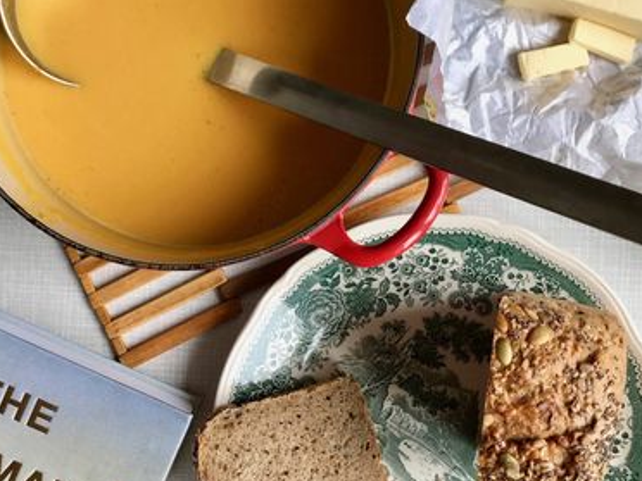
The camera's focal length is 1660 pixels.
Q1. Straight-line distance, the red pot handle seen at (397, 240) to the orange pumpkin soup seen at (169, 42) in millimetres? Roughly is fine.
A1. Just about 157 mm.

